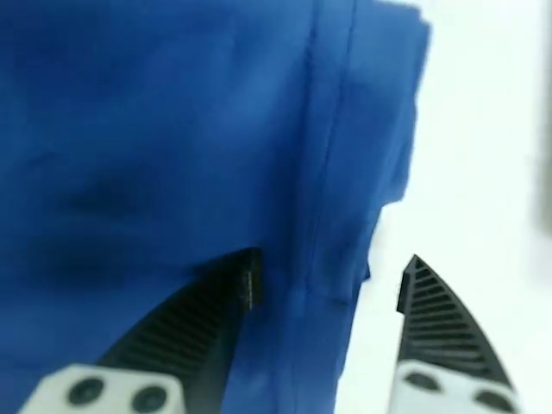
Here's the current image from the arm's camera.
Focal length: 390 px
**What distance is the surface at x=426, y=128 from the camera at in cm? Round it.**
11 cm

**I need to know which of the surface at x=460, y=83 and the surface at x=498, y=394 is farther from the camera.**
the surface at x=460, y=83

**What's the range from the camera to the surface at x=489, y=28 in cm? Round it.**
10 cm

